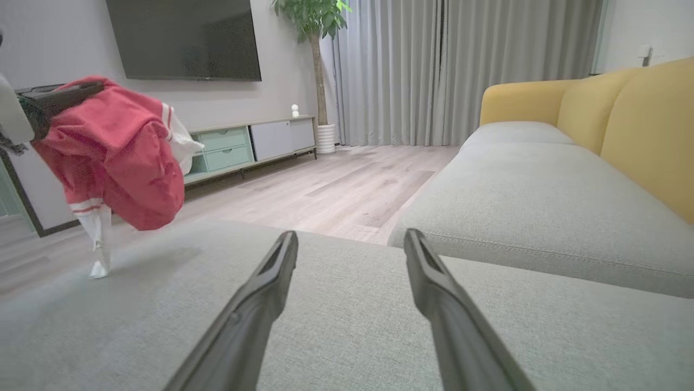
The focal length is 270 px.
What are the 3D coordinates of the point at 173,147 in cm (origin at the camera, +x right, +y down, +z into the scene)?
(-23.6, -9.5, 35.7)

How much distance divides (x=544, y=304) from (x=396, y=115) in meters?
3.682

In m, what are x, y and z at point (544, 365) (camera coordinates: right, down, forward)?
(0.149, 0.113, 0.197)

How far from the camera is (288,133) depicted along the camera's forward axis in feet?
8.855

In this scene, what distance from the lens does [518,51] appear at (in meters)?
2.724

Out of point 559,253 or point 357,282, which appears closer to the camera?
point 357,282

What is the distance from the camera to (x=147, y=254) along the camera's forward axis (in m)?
0.439

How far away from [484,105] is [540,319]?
2.625 meters

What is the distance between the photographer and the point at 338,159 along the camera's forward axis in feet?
10.033

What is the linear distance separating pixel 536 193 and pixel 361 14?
3.785 m

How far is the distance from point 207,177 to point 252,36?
1.503 meters

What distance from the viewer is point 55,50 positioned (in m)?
1.393

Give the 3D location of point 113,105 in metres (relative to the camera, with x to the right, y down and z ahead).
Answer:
(-0.275, -0.131, 0.304)

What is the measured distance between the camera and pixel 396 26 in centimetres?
323.0

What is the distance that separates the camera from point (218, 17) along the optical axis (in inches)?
85.99

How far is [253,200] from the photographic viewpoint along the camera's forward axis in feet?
6.206

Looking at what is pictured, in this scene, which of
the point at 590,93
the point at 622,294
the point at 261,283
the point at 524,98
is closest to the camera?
the point at 261,283

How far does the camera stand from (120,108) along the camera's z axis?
0.306m

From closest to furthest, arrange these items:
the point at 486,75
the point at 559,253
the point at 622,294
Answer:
the point at 622,294, the point at 559,253, the point at 486,75

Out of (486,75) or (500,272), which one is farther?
(486,75)

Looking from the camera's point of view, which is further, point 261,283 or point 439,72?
point 439,72

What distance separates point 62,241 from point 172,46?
4.964 ft

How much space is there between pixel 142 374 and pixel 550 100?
2.755 metres
